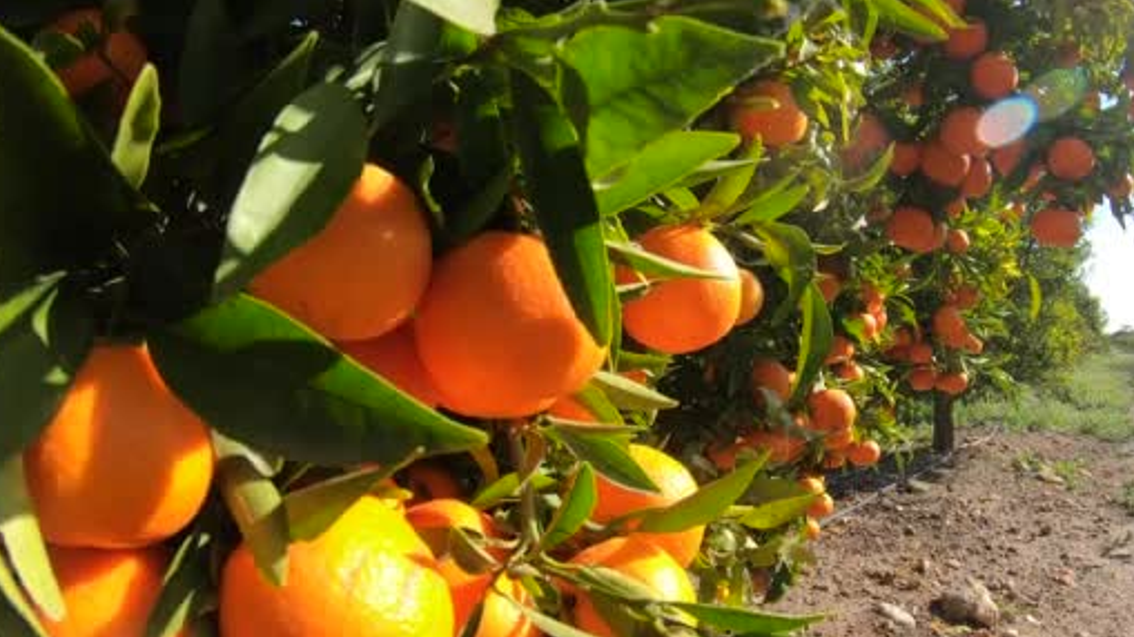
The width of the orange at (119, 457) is 62 mm.
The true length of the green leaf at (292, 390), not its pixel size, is 102 mm.
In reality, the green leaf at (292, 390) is 37 mm wide.
